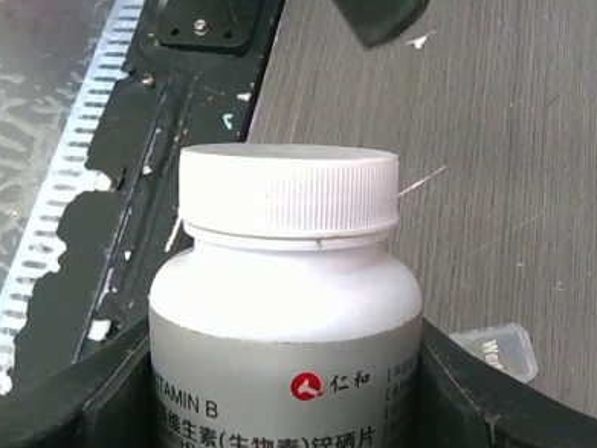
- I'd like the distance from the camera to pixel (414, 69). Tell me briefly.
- The estimated depth of pixel (414, 69) from the camera is 394 millimetres.
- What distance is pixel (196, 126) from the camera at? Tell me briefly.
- From the viewpoint of this photo, pixel (196, 126) is 401 millimetres away.
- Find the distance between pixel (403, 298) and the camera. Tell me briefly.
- Pixel (403, 298) is at a depth of 100 millimetres.
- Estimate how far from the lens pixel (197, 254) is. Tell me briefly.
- Pixel (197, 254) sits 100 millimetres from the camera.
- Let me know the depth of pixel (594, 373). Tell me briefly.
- The z-distance from the camera to pixel (594, 373) is 299 millimetres.
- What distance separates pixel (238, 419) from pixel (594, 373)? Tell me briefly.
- As the crow flies, pixel (238, 419) to pixel (594, 373) is 265 millimetres.
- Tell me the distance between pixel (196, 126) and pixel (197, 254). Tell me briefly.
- The real-world distance between pixel (196, 126) and pixel (197, 254) is approximately 313 millimetres.
